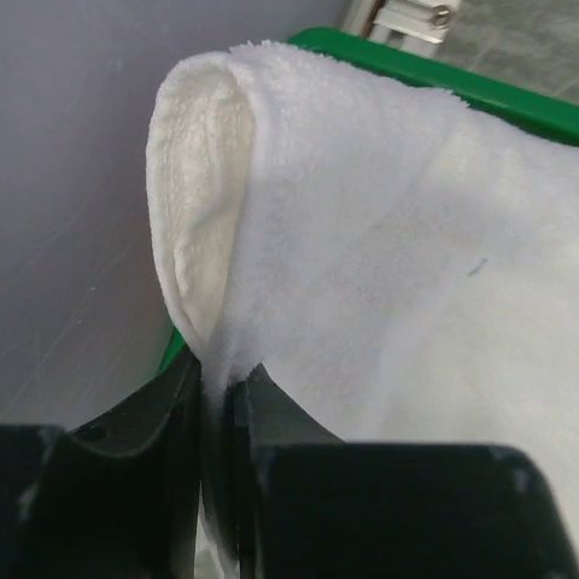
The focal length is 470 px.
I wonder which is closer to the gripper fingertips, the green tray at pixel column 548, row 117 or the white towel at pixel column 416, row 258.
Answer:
The white towel
